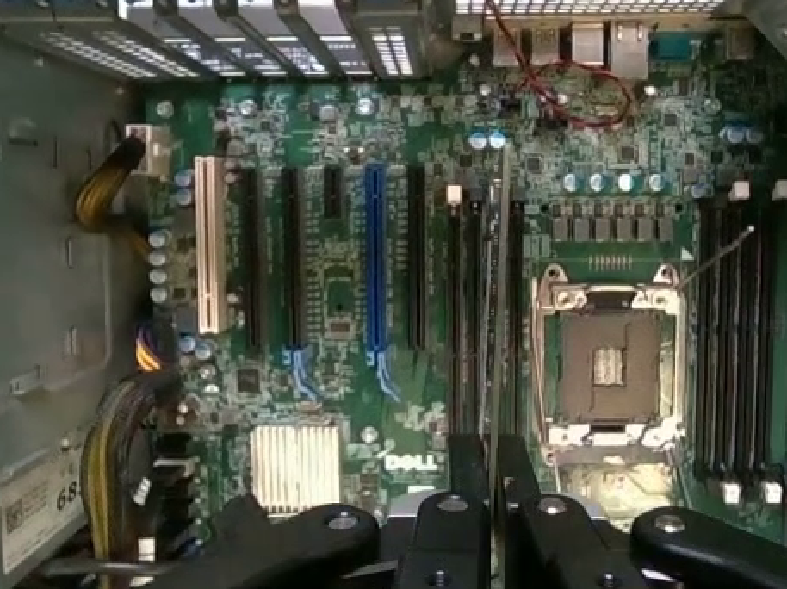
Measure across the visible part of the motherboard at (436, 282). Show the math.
Actual size ≈ 31.5 cm
Opposite edges: (150, 282), (786, 282)
Size in the image = 786 − 150 = 636 px
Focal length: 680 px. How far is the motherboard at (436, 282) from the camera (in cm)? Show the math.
Depth = focal length × actual size ÷ size in the image = 680 × 31.5 ÷ 636 = 33.7 cm
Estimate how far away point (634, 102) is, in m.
0.331
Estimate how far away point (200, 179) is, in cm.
32.3
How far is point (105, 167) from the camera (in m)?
0.272
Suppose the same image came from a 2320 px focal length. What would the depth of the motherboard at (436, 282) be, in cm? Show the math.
Depth = focal length × actual size ÷ size in the image = 2320 × 31.5 ÷ 636 = 114.9 cm
